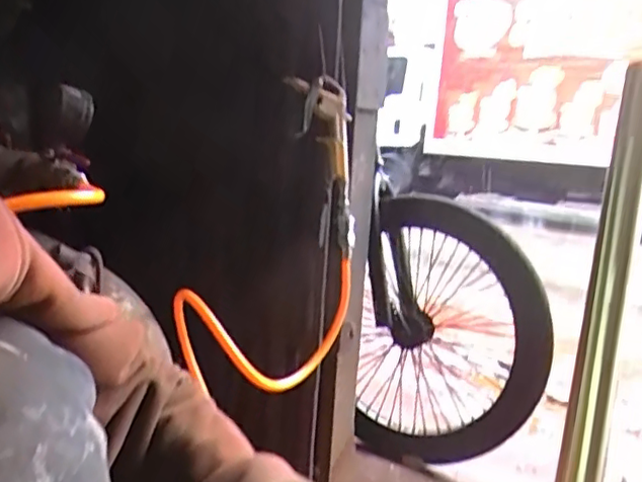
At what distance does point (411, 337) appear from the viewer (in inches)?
44.12

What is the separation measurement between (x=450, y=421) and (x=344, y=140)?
0.627 meters

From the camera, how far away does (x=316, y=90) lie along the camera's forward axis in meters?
0.692

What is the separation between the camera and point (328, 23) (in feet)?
2.329

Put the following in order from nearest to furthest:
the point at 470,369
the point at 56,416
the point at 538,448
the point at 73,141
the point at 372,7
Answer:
the point at 56,416, the point at 73,141, the point at 372,7, the point at 470,369, the point at 538,448

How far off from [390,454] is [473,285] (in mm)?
356

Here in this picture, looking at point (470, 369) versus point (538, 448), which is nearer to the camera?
point (470, 369)

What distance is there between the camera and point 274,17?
0.736m

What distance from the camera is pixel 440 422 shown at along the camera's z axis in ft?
3.673

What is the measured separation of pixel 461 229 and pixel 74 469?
0.922 meters

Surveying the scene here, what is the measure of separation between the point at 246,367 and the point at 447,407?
638mm

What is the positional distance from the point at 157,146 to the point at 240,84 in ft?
0.594

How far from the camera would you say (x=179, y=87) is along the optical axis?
859 millimetres

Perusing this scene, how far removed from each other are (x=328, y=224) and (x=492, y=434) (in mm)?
565

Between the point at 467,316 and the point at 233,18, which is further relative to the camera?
the point at 467,316

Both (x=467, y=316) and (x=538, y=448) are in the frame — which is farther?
(x=538, y=448)

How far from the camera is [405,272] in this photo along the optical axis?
1154 millimetres

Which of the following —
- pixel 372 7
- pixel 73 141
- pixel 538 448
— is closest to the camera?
pixel 73 141

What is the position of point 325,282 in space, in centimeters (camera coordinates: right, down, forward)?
(0.6, 5.1, 76.7)

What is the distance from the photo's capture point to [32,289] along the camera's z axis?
222 millimetres

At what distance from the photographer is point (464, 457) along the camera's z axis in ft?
3.570

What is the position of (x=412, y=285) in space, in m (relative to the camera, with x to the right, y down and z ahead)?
(0.171, 0.082, 1.160)

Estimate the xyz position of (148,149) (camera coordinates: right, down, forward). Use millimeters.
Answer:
(-252, -134, 908)
